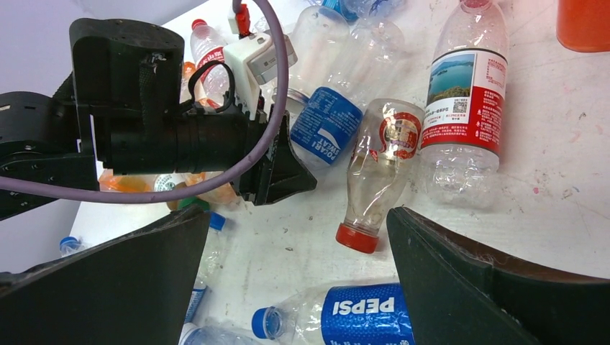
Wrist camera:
- Horizontally in the image, is the cap at (362,242) on the left or the right of the orange plastic bottle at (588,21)?
A. right B. left
- B. left
- Does 130 millimeters of forward motion undershoot the orange plastic bottle, in terms of where the gripper's fingertips end up?
A. No B. Yes
- B. Yes
- With respect to the orange plastic bottle, does the cap at (362,242) appear down or up in the frame?
A. down B. up
- A. down
